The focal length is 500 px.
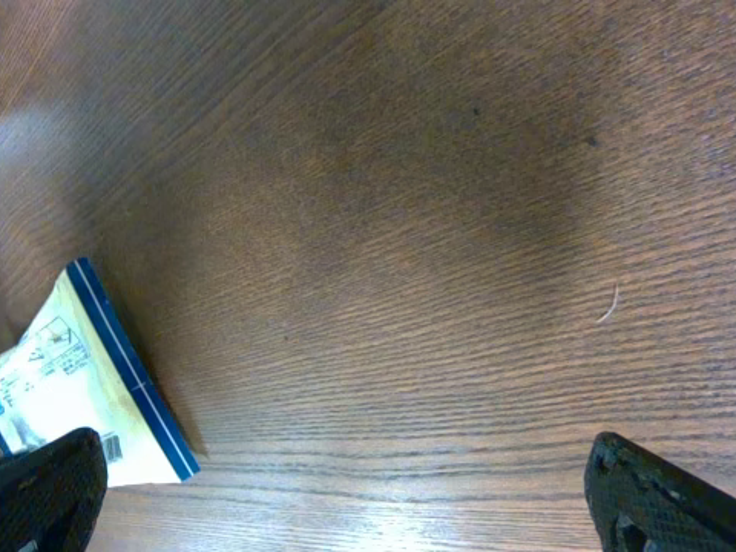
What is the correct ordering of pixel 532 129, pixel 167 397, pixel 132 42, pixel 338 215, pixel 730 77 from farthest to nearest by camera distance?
pixel 167 397 > pixel 132 42 > pixel 338 215 > pixel 532 129 > pixel 730 77

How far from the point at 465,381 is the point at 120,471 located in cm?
23.0

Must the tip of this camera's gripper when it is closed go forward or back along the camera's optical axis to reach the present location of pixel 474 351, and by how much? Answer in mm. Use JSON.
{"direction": "forward", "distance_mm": 78}

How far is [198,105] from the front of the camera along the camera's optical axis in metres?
0.215

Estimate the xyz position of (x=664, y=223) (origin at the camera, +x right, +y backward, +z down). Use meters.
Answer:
(0.078, -0.134, -0.014)

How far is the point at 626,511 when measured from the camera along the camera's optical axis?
8.4cm

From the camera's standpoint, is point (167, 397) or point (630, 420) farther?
point (167, 397)

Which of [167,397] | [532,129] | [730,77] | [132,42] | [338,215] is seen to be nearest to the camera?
[730,77]

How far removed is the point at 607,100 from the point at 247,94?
0.436ft

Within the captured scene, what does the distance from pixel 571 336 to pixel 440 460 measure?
7.3 cm

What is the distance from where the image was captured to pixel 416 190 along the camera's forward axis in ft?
0.557

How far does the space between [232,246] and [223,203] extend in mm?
20

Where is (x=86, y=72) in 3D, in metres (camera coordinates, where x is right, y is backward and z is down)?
(-0.150, -0.255, -0.108)

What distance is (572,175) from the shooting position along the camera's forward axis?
142mm

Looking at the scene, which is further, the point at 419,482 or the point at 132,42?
the point at 132,42

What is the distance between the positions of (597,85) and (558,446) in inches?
4.35

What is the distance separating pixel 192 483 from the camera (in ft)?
0.976

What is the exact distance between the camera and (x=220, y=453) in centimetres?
27.2

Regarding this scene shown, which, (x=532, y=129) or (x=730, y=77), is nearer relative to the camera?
(x=730, y=77)

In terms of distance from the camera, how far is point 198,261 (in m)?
0.242

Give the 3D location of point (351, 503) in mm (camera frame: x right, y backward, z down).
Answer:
(-8, -224, 103)

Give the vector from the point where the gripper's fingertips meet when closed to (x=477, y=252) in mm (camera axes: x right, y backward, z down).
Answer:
(40, -68, -42)

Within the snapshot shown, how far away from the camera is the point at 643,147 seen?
13.2 centimetres

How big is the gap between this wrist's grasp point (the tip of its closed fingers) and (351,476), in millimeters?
136

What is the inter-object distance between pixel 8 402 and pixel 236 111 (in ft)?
0.925

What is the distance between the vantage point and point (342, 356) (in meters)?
0.206

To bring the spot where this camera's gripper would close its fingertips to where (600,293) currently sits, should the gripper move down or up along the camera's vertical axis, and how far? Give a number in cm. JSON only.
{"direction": "up", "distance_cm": 2.9}
